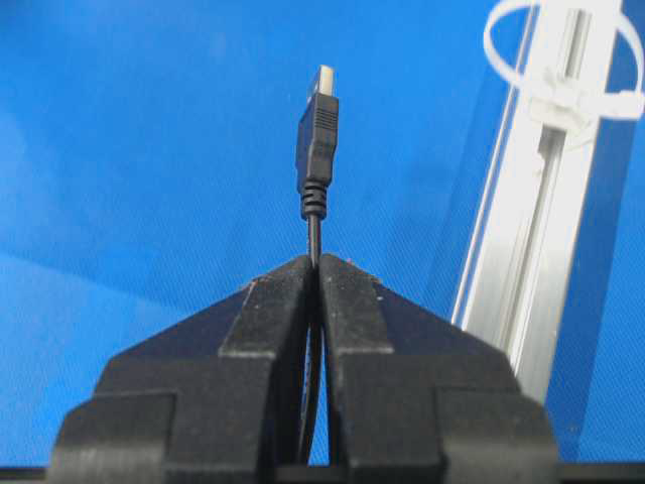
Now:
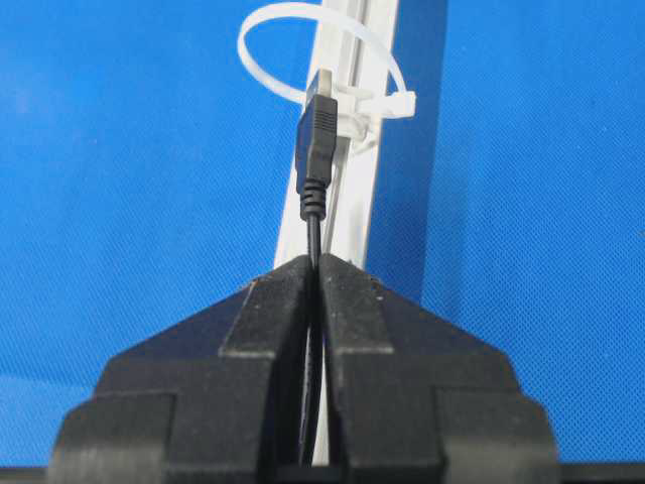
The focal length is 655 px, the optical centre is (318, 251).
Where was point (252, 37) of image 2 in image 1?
[453, 13]
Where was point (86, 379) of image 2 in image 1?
hidden
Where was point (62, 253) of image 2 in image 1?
[254, 204]
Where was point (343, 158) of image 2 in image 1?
[551, 151]
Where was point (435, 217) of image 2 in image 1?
[626, 222]
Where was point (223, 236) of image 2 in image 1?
[412, 210]
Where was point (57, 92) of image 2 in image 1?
[257, 42]
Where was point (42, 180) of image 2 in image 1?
[238, 129]
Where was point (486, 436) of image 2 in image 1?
on the gripper
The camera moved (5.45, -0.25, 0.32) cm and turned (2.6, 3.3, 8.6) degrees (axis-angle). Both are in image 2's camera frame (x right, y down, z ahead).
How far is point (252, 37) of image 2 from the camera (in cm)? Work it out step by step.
Match in image 1: (453, 13)
Lens distortion: small
Corrected for the turn = (453, 13) rotated by (-2.6, -3.3, -8.6) degrees = (379, 34)
Disparity in x = 379 − 252 = 127 px
Pixels from centre = 379 − 318 = 61 px
Depth = (focal length × move right − pixels from centre × move ahead) / disparity = (655 × 5.45 − 61 × 0.32) / 127 = (3569.75 − 19.52) / 127 = 3550.23 / 127 = 28.0 cm
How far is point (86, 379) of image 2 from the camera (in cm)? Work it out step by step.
Match in image 1: hidden, so can't triangulate
Estimated depth ≈ 22.2 cm
